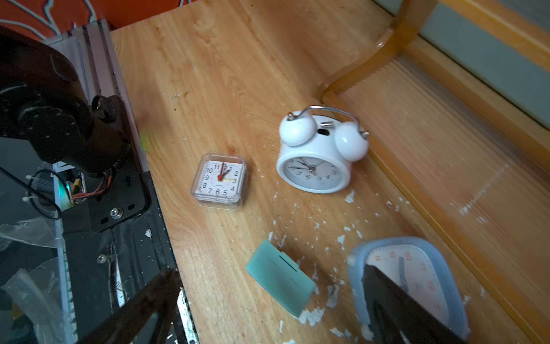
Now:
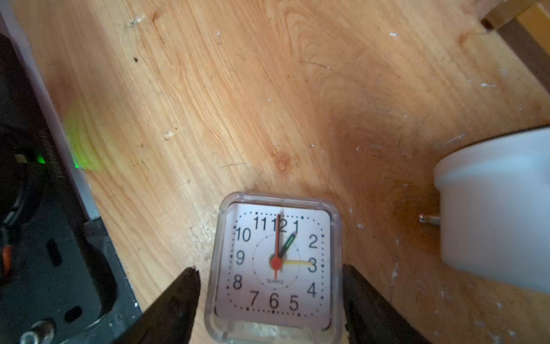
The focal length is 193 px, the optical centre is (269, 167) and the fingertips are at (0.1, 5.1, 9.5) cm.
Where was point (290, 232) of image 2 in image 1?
[227, 169]
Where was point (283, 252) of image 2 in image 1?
[223, 176]
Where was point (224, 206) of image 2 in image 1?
[202, 161]
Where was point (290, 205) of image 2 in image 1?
[229, 161]
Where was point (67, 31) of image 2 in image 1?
[147, 98]
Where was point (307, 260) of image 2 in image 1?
[232, 179]
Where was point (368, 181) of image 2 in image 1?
[267, 158]
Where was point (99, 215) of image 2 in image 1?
[149, 170]
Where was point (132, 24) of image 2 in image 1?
[175, 96]
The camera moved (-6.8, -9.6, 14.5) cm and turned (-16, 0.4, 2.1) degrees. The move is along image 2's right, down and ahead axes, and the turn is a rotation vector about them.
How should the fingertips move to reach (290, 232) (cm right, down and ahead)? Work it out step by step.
In image 1: (227, 169)
Lens distortion: small
Without the rotation = (227, 169) rotated by (16, -0.4, -2.1) degrees = (223, 115)
Parallax in y = 115 - 232 = -117 px
Pixels from centre = 115 - 167 = -52 px
Depth = (focal length * move down - pixels from centre * move ahead) / parallax = (193 * (-9.6) - (-52) * 14.5) / (-117) = (-1852.8 - (-754)) / (-117) = -1098.8 / (-117) = 9.4 cm
Right of the camera ≈ 1.0 cm
Down from the camera ≈ 2.9 cm
Offset = (right, down, depth) - fingertips = (1.0, 2.9, 9.4) - (0.1, 5.1, 9.5) = (0.9, -2.2, -0.1) cm
If I closed now, would that point be between the fingertips? no
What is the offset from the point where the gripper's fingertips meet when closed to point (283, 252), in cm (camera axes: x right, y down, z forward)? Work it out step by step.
In image 1: (223, 176)
Lens distortion: small
Without the rotation = (223, 176) rotated by (16, -0.4, -2.1) degrees = (220, 123)
Parallax in y = 123 - 252 = -129 px
Pixels from centre = 123 - 167 = -44 px
Depth = (focal length * move down - pixels from centre * move ahead) / parallax = (193 * (-9.6) - (-44) * 14.5) / (-129) = (-1852.8 - (-638)) / (-129) = -1214.8 / (-129) = 9.4 cm
Right of the camera ≈ 0.7 cm
Down from the camera ≈ 3.9 cm
Offset = (right, down, depth) - fingertips = (0.7, 3.9, 9.4) - (0.1, 5.1, 9.5) = (0.6, -1.2, -0.1) cm
If I closed now, would that point be between the fingertips? maybe
